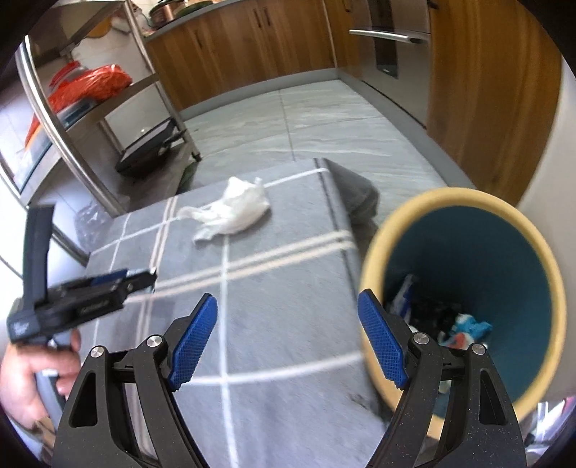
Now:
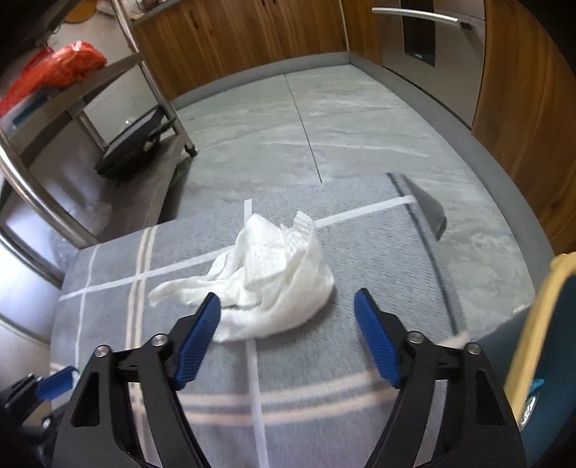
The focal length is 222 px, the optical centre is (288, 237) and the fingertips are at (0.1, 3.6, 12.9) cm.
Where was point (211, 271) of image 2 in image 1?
[210, 209]
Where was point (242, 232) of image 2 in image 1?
[227, 187]
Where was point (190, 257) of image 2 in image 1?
[199, 207]
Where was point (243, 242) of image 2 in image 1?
[227, 189]
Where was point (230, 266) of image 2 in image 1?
[220, 204]
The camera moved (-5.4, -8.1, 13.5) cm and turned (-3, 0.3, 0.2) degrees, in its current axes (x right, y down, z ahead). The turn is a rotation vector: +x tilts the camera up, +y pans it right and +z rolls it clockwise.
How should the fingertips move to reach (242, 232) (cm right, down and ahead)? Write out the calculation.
Same point in image 1: (227, 187)
Lens distortion: too large to triangulate
Depth by eye ≈ 14.1 cm
Right of the camera = (x - centre x) * depth / focal length = (242 - 288) * 14.1 / 222 = -2.9 cm
Down from the camera = (y - centre y) * depth / focal length = (232 - 237) * 14.1 / 222 = -0.3 cm
Offset = (right, down, depth) - fingertips = (-2.9, -0.3, 14.1) - (0.1, 3.6, 12.9) = (-3.0, -3.9, 1.2) cm
Is that point where the fingertips would close? no
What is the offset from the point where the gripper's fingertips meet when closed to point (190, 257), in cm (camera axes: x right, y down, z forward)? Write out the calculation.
Same point in image 1: (199, 207)
Lens distortion: too large to triangulate
Depth by eye ≈ 18.1 cm
Right of the camera ≈ -8.6 cm
Down from the camera ≈ 1.8 cm
Offset = (right, down, depth) - fingertips = (-8.6, 1.8, 18.1) - (0.1, 3.6, 12.9) = (-8.7, -1.8, 5.2) cm
Is that point where the fingertips would close? no
